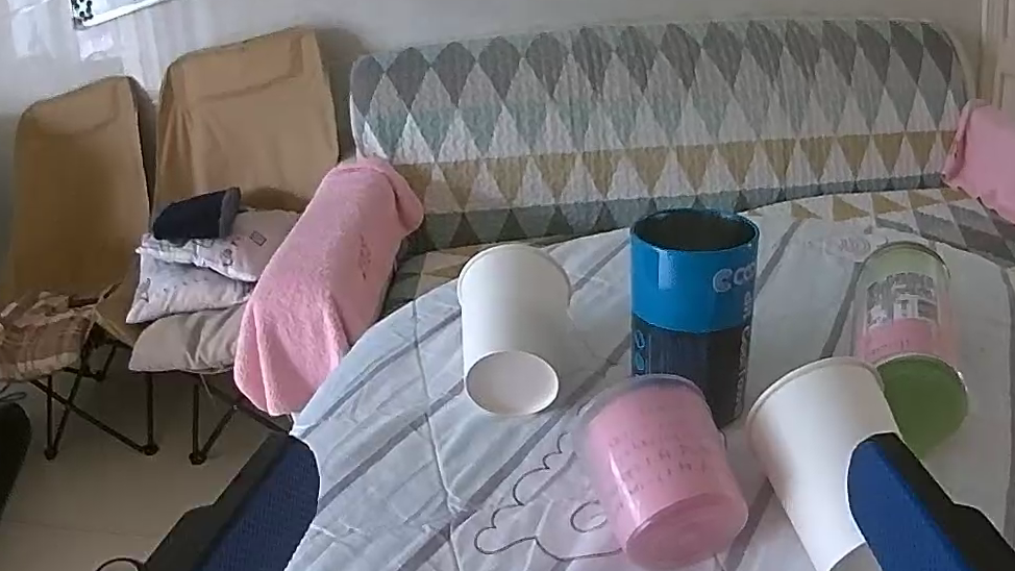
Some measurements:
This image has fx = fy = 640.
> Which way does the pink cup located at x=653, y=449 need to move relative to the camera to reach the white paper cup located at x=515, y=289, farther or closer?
farther
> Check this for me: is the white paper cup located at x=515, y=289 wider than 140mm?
no
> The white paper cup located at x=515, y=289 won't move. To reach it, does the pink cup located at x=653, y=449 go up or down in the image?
up
